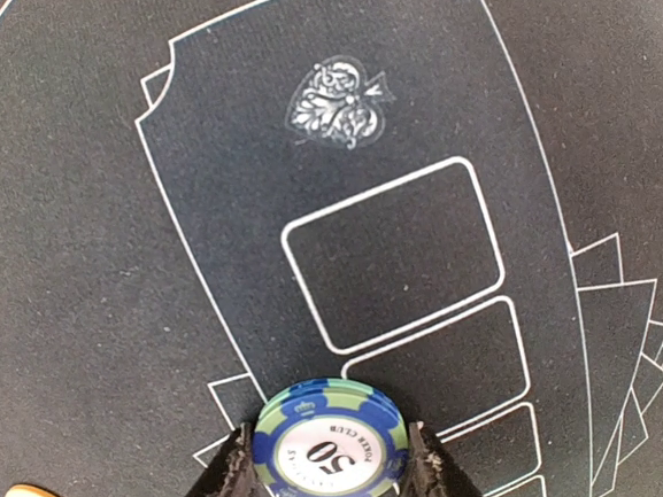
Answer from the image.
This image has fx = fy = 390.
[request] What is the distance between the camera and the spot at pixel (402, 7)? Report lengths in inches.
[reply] around 3.0 inches
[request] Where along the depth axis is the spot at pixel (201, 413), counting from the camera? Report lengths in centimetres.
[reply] around 9.2 centimetres
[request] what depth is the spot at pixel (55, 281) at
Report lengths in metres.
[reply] around 0.084 metres
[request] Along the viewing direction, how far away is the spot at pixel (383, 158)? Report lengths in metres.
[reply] around 0.082 metres
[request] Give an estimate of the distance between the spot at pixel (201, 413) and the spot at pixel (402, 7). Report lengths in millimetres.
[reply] around 111 millimetres
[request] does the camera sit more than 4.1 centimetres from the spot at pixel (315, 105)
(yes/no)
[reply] yes
